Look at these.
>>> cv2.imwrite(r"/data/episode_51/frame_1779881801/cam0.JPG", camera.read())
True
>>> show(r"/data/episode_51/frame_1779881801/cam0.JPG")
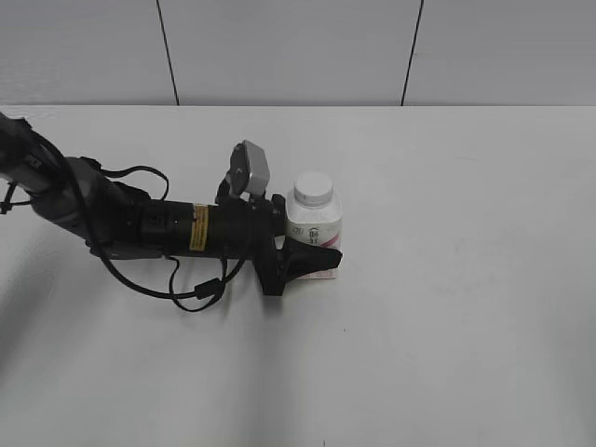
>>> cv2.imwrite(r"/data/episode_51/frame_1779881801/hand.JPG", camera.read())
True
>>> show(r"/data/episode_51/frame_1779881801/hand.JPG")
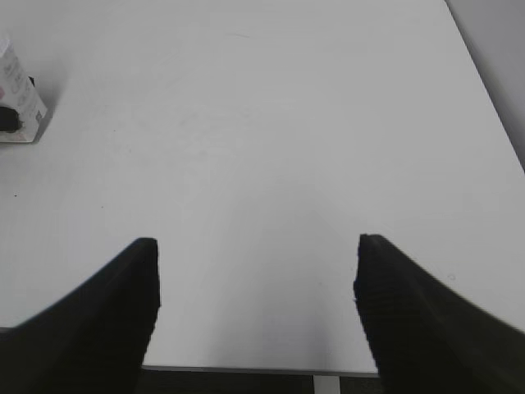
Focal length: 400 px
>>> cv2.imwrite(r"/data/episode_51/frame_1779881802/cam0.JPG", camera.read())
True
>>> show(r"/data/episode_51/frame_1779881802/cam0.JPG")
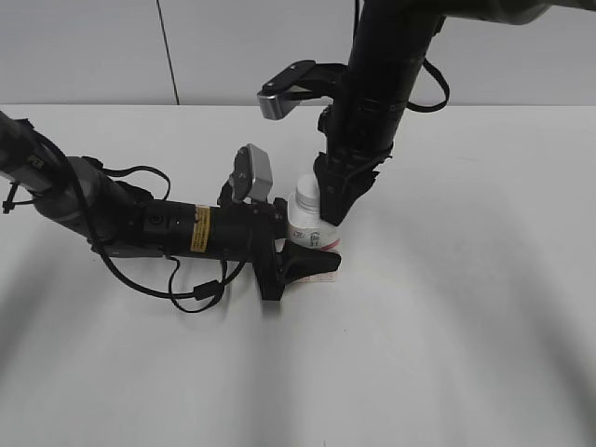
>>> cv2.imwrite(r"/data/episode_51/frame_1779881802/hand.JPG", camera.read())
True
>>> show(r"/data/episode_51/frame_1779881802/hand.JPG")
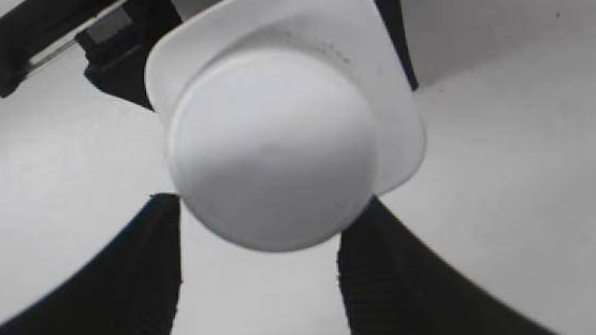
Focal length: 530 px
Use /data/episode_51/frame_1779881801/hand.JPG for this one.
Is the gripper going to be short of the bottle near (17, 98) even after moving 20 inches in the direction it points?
Nope

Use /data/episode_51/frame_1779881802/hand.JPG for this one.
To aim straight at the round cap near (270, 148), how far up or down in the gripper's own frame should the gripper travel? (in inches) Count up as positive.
+1.1

